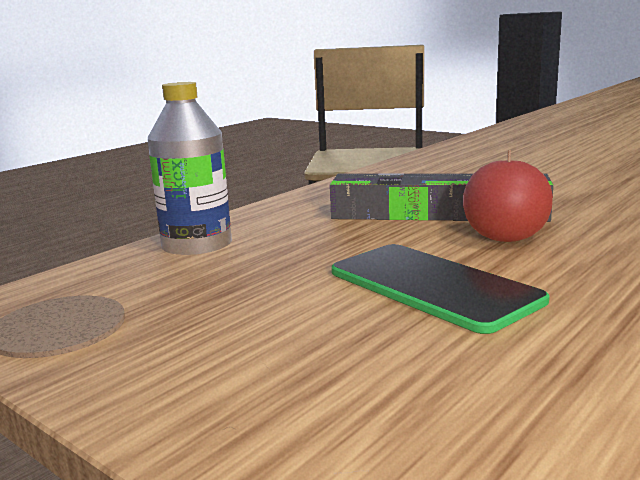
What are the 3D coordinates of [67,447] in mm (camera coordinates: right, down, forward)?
(-129, 106, 341)

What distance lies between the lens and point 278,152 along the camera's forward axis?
5.058 metres

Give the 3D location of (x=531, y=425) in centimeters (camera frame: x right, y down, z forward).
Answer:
(10.6, 9.3, 33.7)

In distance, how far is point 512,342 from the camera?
0.420 metres

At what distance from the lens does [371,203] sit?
0.675 metres

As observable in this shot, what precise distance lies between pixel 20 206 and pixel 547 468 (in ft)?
13.251

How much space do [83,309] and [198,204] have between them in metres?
0.147

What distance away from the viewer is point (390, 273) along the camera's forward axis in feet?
1.700

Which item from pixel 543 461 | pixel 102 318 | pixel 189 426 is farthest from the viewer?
pixel 102 318

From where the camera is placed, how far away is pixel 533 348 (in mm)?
412

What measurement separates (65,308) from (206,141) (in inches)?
7.29

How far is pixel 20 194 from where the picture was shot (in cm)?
416.8

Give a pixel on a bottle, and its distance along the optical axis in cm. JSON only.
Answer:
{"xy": [188, 175], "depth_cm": 58.3}

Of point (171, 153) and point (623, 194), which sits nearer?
point (171, 153)

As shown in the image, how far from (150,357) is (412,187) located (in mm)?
335

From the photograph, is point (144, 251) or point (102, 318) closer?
point (102, 318)

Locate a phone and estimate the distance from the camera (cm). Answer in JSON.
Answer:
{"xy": [442, 287], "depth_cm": 48.7}

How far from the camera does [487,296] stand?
469 mm

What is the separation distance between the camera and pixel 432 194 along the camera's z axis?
66.0cm
